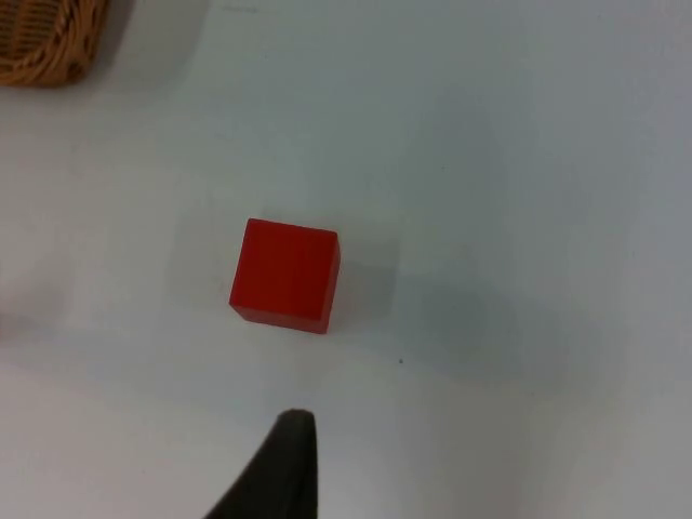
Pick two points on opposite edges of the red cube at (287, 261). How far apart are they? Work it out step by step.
Real size ≈ 5.5 cm
Edges: (276, 324), (294, 225)
Apparent size = √((294 − 276)² + (324 − 225)²) = 101 px
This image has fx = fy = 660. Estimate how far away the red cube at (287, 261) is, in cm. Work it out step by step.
Distance = focal length × real size / apparent size = 660 × 5.5 / 101 = 35.9 cm
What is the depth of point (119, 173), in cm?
41.1
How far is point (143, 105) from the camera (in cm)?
42.4
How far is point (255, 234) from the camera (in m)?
0.344
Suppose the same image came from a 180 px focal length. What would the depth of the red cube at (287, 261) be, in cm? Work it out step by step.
Distance = focal length × real size / apparent size = 180 × 5.5 / 101 = 9.8 cm
